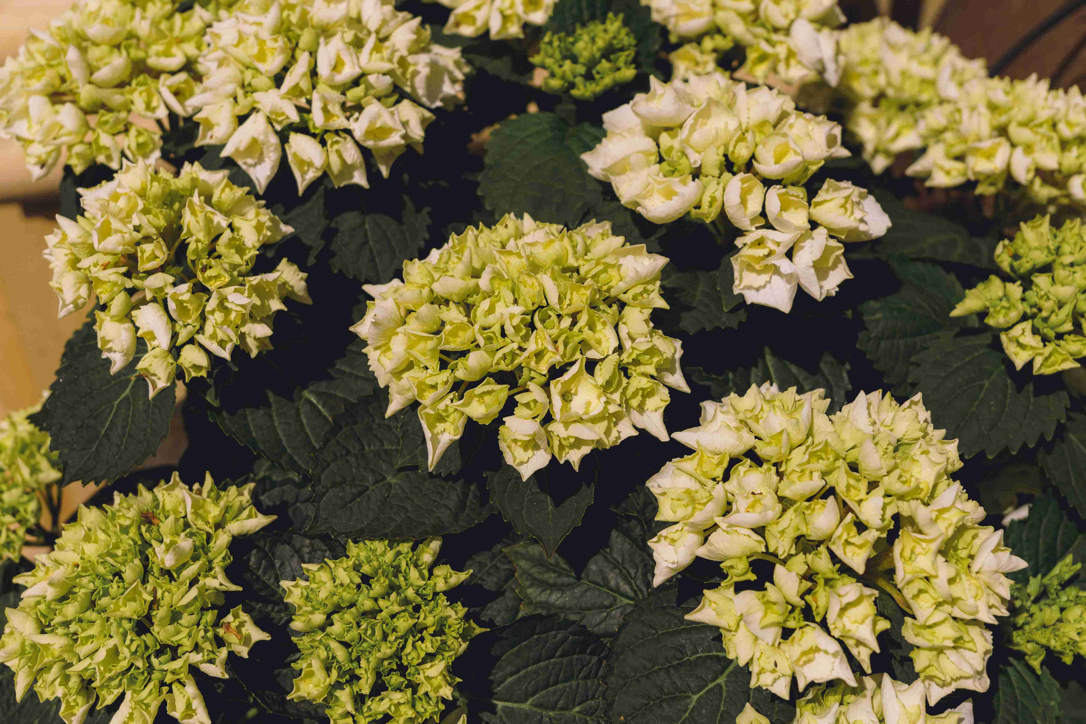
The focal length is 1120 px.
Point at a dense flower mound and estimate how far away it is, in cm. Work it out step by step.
Pixel: (833, 536)
Edge pixels: (680, 458), (993, 621)
Span in pixels = √((993 − 680)² + (621 − 458)²) = 353 px
Real span ≈ 13.0 cm
Depth = focal length × real span ÷ span in pixels = 1120 × 13.0 ÷ 353 = 41.2 cm
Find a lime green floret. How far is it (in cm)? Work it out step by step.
Pixel: (588, 59)
Edge pixels: (546, 71), (636, 43)
Span in pixels = √((636 − 546)² + (71 − 43)²) = 94 px
Real span ≈ 4.7 cm
Depth = focal length × real span ÷ span in pixels = 1120 × 4.7 ÷ 94 = 56.0 cm
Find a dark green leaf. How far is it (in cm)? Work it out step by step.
Pixel: (390, 483)
Edge pixels: (318, 461), (488, 509)
Span in pixels = √((488 − 318)² + (509 − 461)²) = 177 px
Real span ≈ 7.5 cm
Depth = focal length × real span ÷ span in pixels = 1120 × 7.5 ÷ 177 = 47.5 cm
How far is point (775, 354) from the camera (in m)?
0.517
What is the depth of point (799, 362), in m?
0.518
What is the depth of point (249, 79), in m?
0.490
